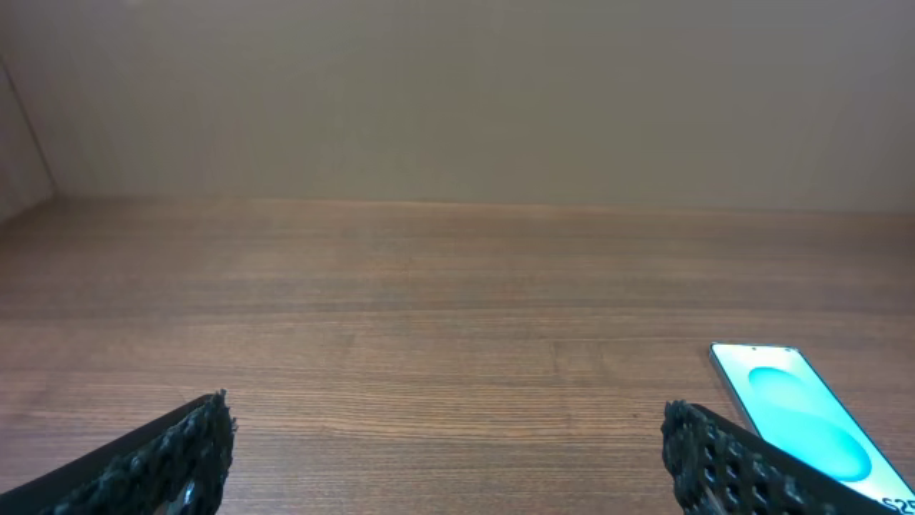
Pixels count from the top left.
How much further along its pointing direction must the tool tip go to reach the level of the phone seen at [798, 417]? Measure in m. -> 0.165
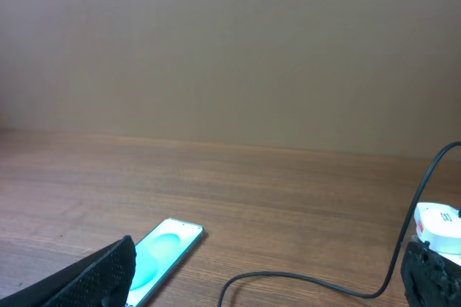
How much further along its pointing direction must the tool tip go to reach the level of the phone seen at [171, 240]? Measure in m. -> 0.209
